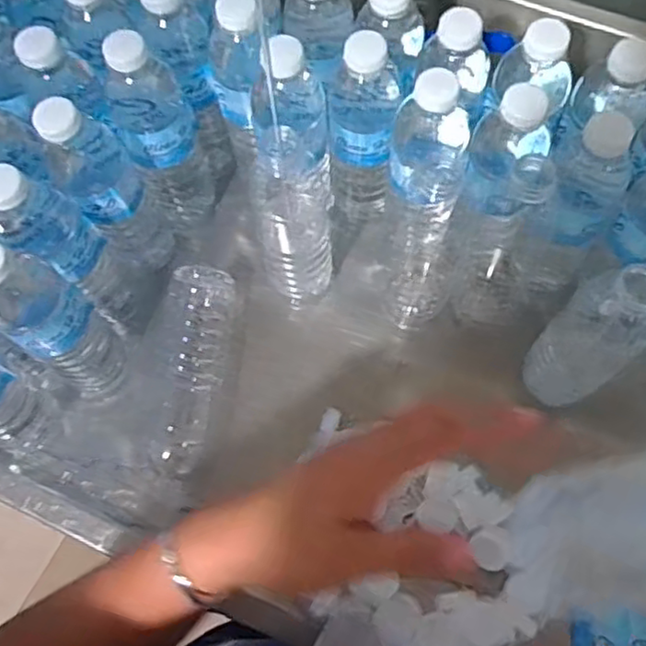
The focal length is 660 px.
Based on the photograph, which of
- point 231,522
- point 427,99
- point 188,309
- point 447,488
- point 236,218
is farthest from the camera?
point 236,218

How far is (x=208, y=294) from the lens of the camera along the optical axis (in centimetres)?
61.3

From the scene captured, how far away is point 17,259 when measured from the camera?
17.70 inches

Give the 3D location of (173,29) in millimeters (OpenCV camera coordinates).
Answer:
(-123, -241, 550)

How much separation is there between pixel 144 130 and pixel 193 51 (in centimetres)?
8.7

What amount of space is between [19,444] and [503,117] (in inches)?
19.01

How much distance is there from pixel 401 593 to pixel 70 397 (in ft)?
1.129

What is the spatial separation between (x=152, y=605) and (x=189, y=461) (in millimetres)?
266

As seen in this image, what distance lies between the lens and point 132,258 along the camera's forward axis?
616mm

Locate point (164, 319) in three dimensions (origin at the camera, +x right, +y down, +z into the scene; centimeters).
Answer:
(-14.5, -0.3, 60.5)

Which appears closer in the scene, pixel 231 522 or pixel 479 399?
pixel 231 522

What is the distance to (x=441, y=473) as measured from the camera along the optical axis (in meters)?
0.539

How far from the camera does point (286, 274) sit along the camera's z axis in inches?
23.55

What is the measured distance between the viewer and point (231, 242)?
0.701 metres

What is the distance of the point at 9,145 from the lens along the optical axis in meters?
0.533

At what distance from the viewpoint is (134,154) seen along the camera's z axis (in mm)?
565

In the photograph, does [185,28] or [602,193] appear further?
[185,28]

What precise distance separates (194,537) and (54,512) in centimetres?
30.3

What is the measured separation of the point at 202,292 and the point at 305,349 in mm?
112

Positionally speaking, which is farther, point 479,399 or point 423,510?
point 479,399

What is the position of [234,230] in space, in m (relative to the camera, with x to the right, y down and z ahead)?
(-0.094, -0.097, 0.698)

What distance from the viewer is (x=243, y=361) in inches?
24.26

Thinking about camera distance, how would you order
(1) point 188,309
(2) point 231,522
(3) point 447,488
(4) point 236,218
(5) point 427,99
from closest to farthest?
(2) point 231,522 < (5) point 427,99 < (3) point 447,488 < (1) point 188,309 < (4) point 236,218
